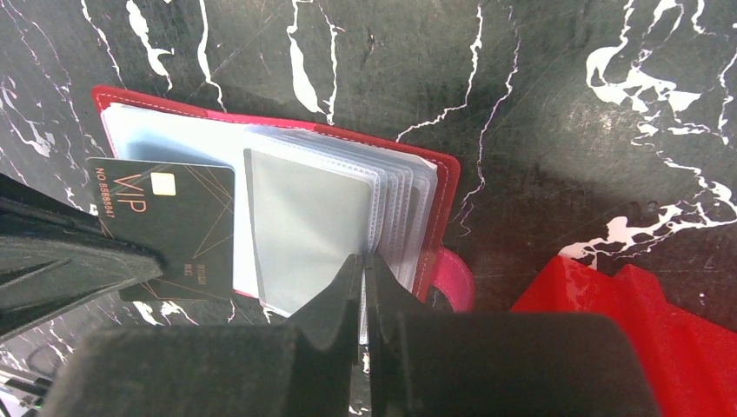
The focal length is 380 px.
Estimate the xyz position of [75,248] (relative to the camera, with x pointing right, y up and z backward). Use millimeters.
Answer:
(-122, -15, -155)

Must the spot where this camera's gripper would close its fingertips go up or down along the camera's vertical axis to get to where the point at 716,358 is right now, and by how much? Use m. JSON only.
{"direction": "down", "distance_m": 0.026}

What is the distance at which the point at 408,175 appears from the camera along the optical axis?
0.132m

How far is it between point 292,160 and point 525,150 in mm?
82

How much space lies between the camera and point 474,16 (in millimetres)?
111

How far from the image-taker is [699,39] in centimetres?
9.7

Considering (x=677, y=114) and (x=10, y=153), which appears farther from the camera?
(x=10, y=153)

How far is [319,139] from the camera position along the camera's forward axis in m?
0.145

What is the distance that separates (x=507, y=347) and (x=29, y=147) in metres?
0.290

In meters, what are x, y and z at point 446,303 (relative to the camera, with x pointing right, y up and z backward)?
(0.036, -0.043, -0.176)

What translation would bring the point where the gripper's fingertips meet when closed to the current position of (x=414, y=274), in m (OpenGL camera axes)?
(0.027, -0.009, -0.011)

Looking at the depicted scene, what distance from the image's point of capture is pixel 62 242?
151 millimetres

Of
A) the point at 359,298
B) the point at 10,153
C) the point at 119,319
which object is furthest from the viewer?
the point at 119,319

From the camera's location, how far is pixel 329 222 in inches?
5.73

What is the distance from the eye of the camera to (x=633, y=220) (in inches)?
5.00

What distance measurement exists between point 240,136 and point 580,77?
118 millimetres

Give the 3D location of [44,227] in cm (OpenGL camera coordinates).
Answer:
(-13.1, -0.6, -15.0)

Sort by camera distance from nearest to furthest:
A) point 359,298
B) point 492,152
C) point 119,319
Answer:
point 359,298
point 492,152
point 119,319

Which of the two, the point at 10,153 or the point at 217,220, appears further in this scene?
the point at 10,153

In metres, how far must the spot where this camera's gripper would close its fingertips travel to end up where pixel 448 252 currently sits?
0.042

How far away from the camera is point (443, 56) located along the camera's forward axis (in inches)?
4.73

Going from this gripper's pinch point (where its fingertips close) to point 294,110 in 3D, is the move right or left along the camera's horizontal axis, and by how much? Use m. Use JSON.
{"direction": "left", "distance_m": 0.022}

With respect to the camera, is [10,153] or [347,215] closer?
[347,215]

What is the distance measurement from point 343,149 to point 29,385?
64.4 cm

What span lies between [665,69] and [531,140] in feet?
0.127

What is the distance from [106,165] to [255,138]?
6.0cm

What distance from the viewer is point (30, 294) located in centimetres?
16.2
